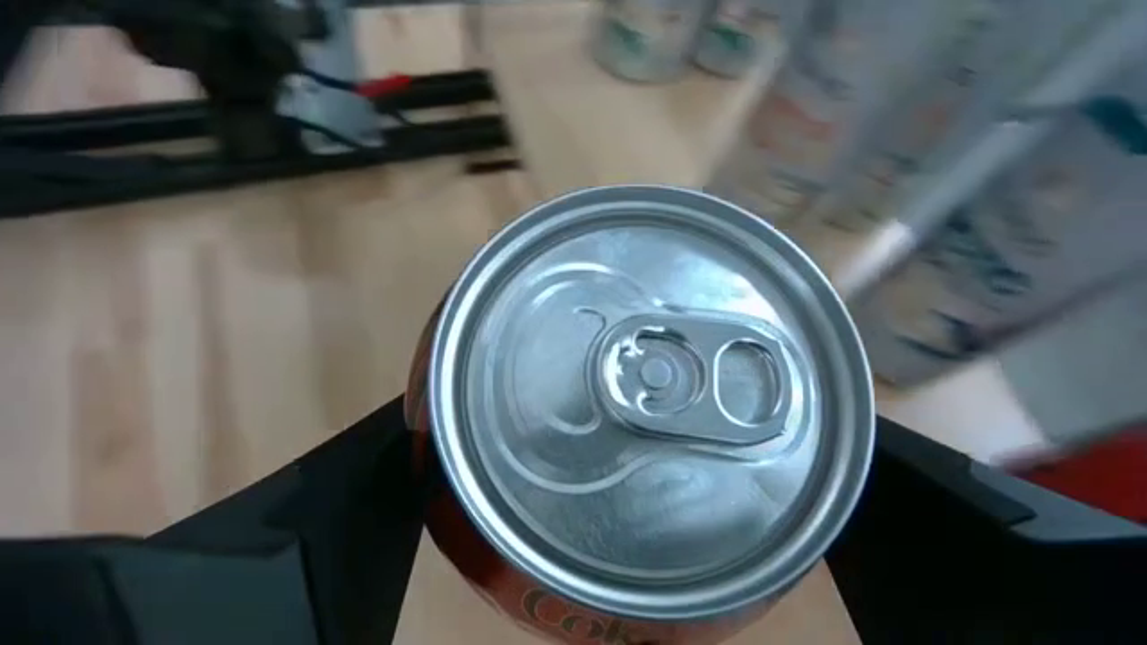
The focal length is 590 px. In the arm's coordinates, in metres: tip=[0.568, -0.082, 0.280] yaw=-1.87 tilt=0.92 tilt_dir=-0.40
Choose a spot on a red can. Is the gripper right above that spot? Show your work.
Red can: pixel (647, 387)
Spot straight below the gripper: (626, 415)
Gap right in the image ~ -0.006 m, after correcting for the viewing angle (in raw pixels, the point is right of the landing spot)
Gap up in the image ~ -0.013 m, after correcting for the viewing angle (in raw pixels, the point is above the landing spot)
Image right, in the arm's axes = (cos(yaw), sin(yaw)) = (cos(-1.87), sin(-1.87)) = (-0.295, -0.956)
Image up, in the arm's axes = (-sin(yaw), cos(yaw)) = (0.956, -0.295)
Move = gap right * image right + gap up * image up = -0.006 * (-0.295, -0.956) + (-0.013) * (0.956, -0.295) = (-0.011, 0.010) m
New position = tip + move = (0.568, -0.082) + (-0.011, 0.010) = (0.557, -0.072) m
Distance to move = sqrt((-0.011)**2 + 0.010**2) = 0.015 m
Lined up (within 0.02 m)? 0.015 < 0.02, so yes
